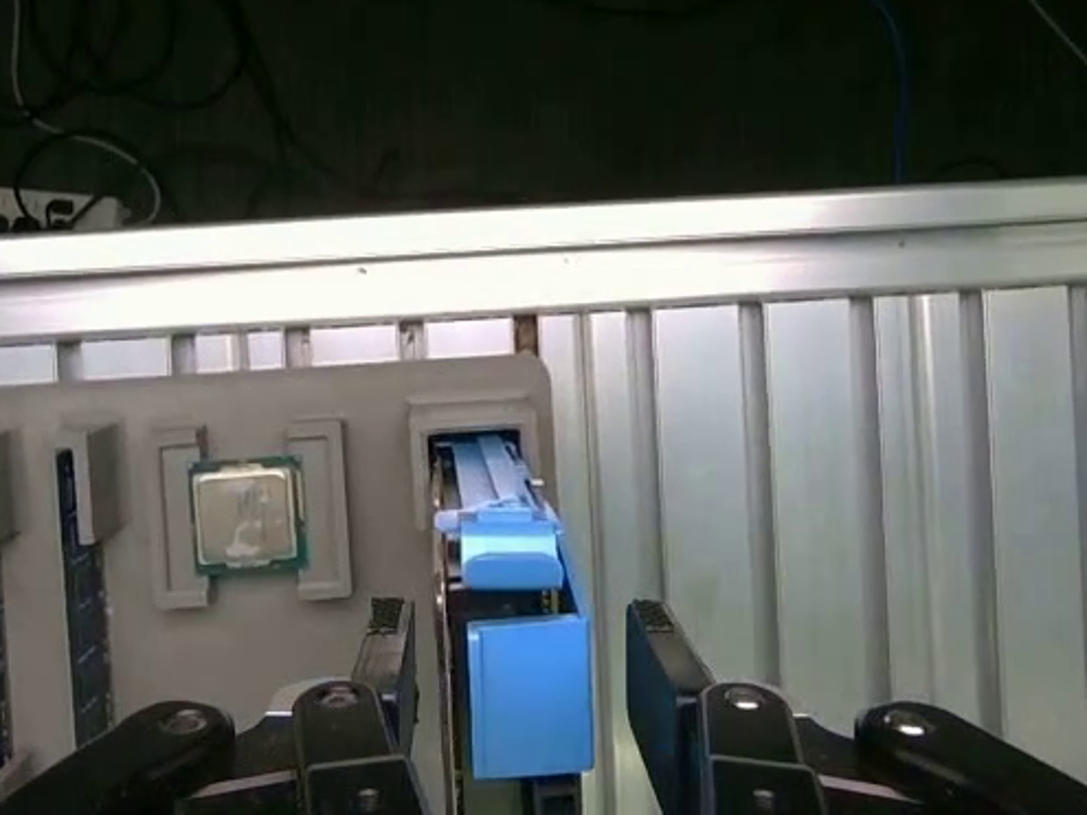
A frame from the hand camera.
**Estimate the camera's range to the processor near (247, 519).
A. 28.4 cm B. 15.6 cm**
A

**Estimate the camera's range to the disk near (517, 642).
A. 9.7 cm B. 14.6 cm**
B

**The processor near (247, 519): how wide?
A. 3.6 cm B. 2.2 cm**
A

